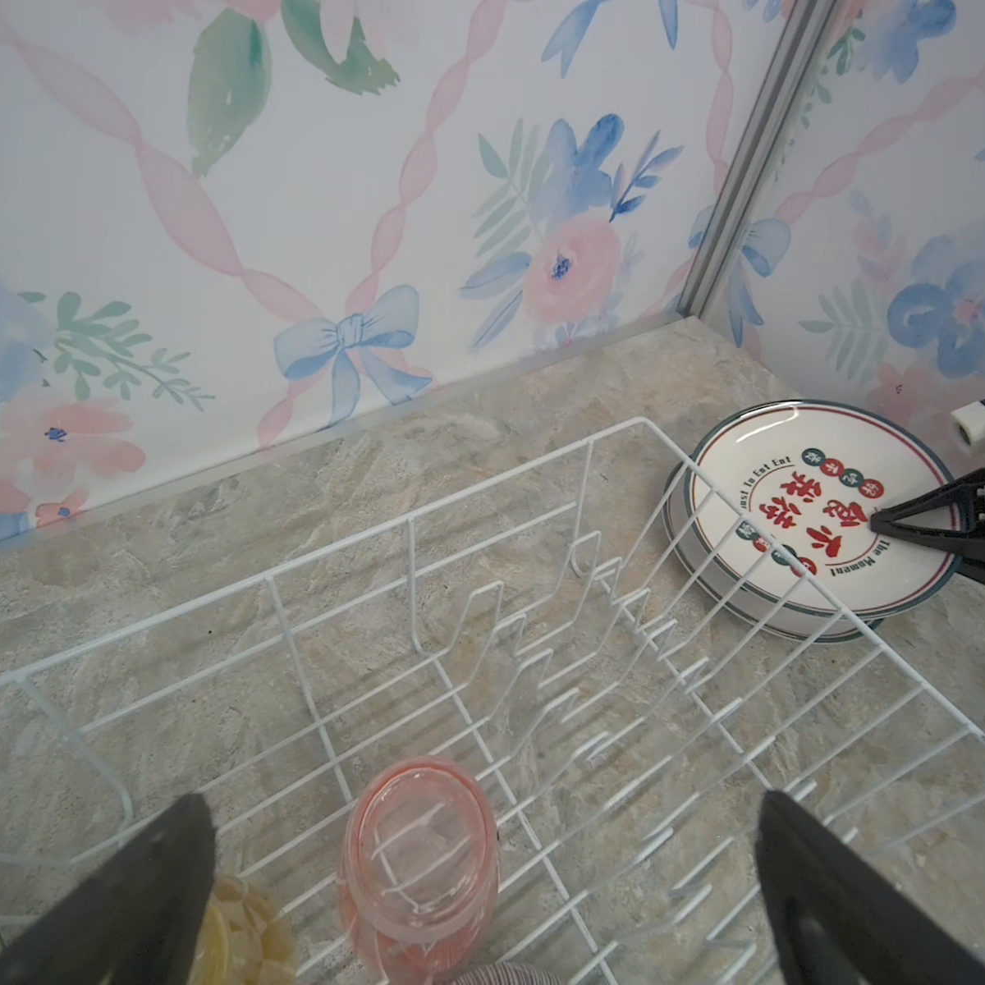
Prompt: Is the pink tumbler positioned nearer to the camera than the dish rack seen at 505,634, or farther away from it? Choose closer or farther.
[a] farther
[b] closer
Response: [b] closer

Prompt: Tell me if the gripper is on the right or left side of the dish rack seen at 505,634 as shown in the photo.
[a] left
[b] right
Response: [a] left

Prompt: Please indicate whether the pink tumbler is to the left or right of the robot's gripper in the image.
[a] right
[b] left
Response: [b] left

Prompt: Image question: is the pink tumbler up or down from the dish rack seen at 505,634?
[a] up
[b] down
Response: [b] down

